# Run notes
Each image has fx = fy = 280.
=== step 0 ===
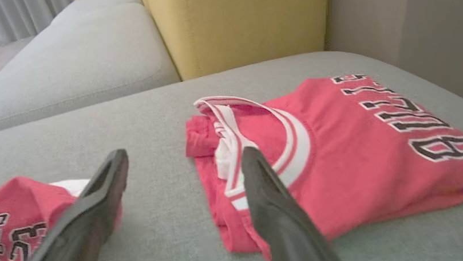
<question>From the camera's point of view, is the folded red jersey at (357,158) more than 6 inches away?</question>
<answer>yes</answer>
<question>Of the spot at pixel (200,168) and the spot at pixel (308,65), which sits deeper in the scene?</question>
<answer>spot at pixel (308,65)</answer>
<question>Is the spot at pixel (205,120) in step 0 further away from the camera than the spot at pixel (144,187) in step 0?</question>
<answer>yes</answer>
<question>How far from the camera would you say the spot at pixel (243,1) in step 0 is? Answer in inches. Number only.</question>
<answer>21.0</answer>
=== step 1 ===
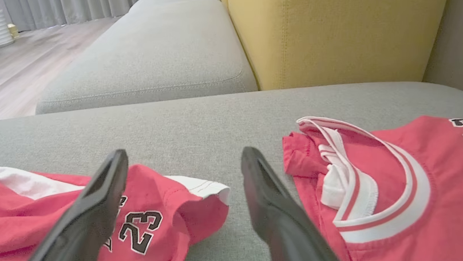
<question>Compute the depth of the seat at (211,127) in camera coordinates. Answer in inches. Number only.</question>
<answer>15.0</answer>
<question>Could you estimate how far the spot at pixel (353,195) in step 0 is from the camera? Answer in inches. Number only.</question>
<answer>8.1</answer>
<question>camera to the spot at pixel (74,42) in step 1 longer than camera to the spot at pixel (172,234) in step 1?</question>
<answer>yes</answer>
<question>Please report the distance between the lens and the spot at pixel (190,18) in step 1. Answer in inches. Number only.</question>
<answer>41.7</answer>
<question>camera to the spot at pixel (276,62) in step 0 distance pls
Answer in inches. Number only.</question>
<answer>19.4</answer>
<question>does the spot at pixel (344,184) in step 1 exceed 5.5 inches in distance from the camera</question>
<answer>yes</answer>
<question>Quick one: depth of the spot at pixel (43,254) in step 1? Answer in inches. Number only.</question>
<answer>2.3</answer>
